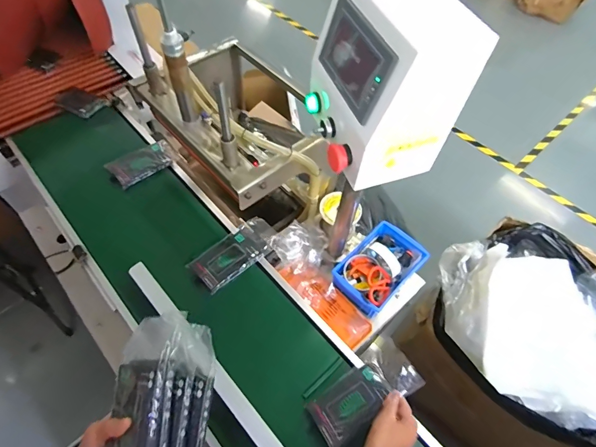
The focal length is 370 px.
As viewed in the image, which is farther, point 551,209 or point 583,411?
point 551,209

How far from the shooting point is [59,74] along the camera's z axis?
1068mm

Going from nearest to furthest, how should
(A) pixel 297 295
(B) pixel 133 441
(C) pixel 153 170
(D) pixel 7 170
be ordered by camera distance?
(B) pixel 133 441, (A) pixel 297 295, (C) pixel 153 170, (D) pixel 7 170

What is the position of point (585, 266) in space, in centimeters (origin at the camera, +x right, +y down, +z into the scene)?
(82.2, 12.5, 107.1)

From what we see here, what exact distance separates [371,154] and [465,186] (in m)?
1.853

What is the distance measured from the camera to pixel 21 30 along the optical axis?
957 mm

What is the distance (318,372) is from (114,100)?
0.864 meters

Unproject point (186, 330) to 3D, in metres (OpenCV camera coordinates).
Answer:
(-0.139, 0.134, 0.450)

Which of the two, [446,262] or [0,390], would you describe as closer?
[446,262]

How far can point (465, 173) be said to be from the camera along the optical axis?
83.03 inches

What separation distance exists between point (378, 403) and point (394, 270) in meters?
0.292

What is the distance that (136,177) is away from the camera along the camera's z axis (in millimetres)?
862

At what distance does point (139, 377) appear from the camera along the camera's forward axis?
42.2 centimetres

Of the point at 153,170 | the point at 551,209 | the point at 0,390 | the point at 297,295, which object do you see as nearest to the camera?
the point at 297,295

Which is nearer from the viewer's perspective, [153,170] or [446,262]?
[153,170]

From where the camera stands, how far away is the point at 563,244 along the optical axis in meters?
1.101

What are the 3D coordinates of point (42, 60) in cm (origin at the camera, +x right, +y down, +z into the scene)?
(-72.2, -45.9, 102.7)

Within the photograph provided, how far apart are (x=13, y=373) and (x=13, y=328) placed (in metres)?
0.155

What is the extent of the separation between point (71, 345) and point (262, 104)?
1.246 m

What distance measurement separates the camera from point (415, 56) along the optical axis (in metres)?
0.361

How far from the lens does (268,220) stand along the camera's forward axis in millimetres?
1217

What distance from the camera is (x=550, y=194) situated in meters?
1.914

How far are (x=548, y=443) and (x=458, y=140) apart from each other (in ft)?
5.247
